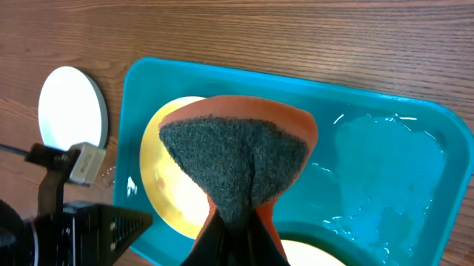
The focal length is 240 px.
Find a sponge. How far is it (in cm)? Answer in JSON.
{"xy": [239, 139], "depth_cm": 8.0}
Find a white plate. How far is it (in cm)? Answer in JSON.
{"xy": [72, 119], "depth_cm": 44.2}
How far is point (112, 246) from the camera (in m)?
0.24
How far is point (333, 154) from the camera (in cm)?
25.3
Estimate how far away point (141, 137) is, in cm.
37.3
